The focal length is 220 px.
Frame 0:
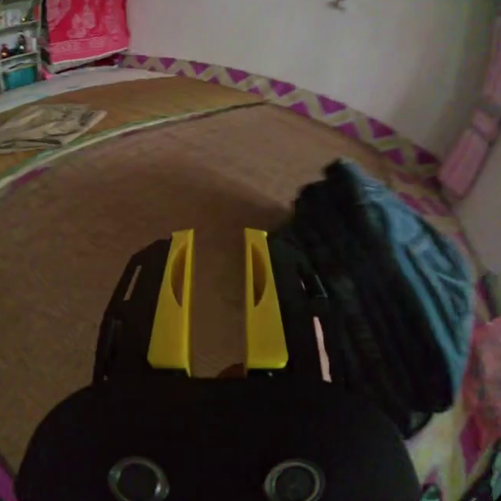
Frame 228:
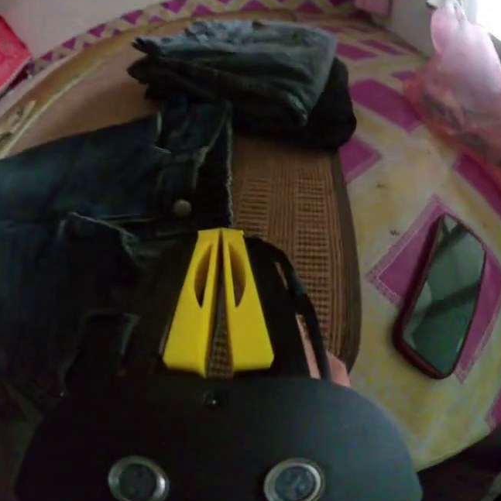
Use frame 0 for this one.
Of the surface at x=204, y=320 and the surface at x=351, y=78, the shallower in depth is the surface at x=204, y=320.
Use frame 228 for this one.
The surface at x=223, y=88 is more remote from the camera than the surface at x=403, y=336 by 95mm.
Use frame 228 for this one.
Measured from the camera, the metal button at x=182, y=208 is 292mm away.
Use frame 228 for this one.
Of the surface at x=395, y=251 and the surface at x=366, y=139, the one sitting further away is the surface at x=366, y=139.
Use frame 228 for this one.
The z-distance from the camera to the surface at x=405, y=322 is 237mm.
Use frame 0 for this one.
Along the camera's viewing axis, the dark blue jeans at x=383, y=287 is 307mm out.
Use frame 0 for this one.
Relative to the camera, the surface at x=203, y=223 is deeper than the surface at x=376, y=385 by 207mm.
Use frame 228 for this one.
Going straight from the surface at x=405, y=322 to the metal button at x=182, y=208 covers 334mm.
